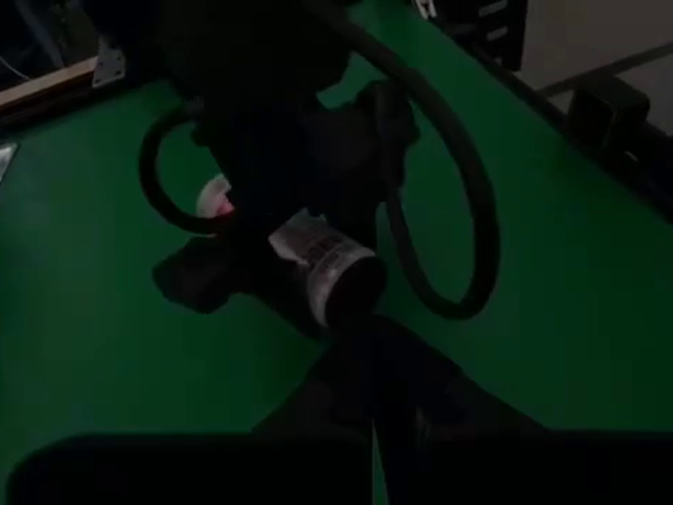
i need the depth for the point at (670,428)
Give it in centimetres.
Its depth is about 23.3 cm.
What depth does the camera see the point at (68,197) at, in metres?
It's roughly 0.488 m from the lens.
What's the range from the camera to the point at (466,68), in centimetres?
48.0 cm from the camera.
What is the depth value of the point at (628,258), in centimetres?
Roughly 29.8 cm.
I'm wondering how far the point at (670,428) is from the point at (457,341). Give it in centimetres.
Around 11.3 cm.
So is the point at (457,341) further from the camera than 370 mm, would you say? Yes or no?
No.
